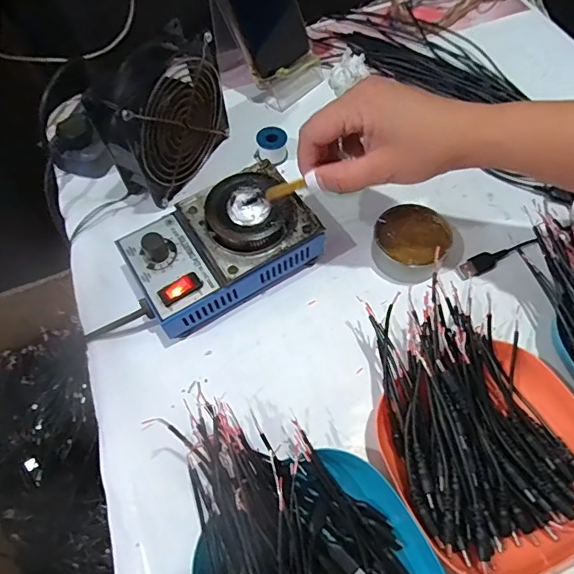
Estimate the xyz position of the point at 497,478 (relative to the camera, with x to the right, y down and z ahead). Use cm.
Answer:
(13.9, 12.6, 30.7)

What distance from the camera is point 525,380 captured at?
34.8 centimetres

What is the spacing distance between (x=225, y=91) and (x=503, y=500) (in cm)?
46.8

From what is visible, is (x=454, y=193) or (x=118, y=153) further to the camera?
(x=454, y=193)

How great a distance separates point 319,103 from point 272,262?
0.762ft

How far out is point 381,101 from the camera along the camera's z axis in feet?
0.989

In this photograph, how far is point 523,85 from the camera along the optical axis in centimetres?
49.9

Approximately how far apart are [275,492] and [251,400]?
83 millimetres

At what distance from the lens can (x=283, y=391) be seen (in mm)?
362

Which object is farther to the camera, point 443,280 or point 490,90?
point 490,90

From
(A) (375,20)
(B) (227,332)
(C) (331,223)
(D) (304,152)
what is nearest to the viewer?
(D) (304,152)

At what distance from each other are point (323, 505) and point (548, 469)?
15.4 cm

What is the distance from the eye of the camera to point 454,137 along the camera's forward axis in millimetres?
301

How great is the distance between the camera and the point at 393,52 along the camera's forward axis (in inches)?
20.98

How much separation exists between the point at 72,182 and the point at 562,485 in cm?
48.8

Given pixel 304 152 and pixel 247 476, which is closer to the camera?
pixel 247 476

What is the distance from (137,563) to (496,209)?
411 millimetres

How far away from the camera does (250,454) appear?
0.296m

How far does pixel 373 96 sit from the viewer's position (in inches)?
11.93

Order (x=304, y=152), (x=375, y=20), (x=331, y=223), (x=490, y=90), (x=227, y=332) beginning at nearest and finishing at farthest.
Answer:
1. (x=304, y=152)
2. (x=227, y=332)
3. (x=331, y=223)
4. (x=490, y=90)
5. (x=375, y=20)

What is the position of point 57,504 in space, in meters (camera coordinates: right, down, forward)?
(-0.325, 0.307, 0.658)

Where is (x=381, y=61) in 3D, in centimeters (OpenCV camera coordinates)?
(10.7, -25.6, 52.9)

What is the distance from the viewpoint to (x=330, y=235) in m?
0.429
